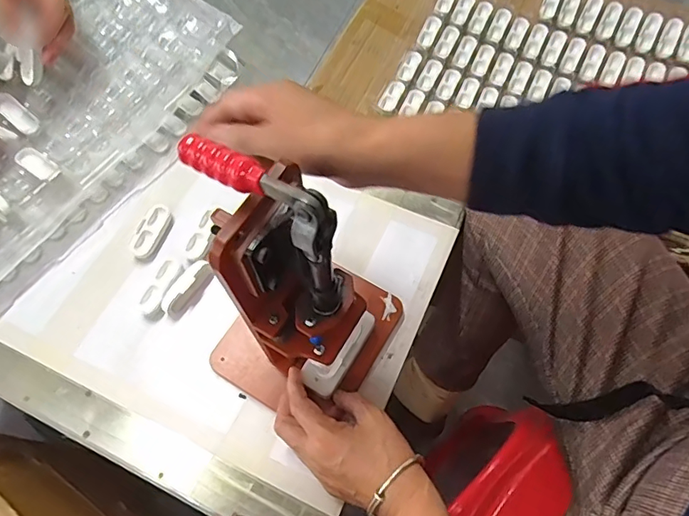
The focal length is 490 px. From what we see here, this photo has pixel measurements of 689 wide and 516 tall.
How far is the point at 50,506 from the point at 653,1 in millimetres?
1079

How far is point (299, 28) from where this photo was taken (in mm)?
1478

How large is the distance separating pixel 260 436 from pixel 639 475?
1.023 feet

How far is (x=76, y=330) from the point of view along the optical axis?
0.513 metres

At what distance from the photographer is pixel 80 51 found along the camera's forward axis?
2.027ft

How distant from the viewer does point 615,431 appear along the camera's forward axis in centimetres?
40.4

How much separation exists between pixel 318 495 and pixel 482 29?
0.709 m

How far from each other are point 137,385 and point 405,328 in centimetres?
27.3

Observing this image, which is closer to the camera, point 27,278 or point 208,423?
point 208,423

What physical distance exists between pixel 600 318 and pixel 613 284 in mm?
34

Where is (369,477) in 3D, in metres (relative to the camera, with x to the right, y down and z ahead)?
(0.020, 0.171, 0.381)

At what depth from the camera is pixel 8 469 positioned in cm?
57.1

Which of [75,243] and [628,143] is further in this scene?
[75,243]

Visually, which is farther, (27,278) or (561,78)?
(561,78)

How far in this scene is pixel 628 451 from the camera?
38.4 centimetres

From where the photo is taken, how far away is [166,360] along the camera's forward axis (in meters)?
0.497

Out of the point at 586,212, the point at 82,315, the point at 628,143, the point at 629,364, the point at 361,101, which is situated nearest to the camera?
the point at 628,143

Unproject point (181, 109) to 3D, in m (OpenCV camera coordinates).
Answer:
(-0.207, -0.189, 0.622)

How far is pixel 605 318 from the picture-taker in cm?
43.7

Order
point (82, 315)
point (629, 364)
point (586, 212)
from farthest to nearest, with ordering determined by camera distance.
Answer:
point (82, 315)
point (629, 364)
point (586, 212)

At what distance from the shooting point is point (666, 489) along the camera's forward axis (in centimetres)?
32.9

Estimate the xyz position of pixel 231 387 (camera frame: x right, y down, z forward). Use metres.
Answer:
(-0.111, 0.127, 0.481)

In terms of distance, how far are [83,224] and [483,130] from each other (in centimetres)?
46.5
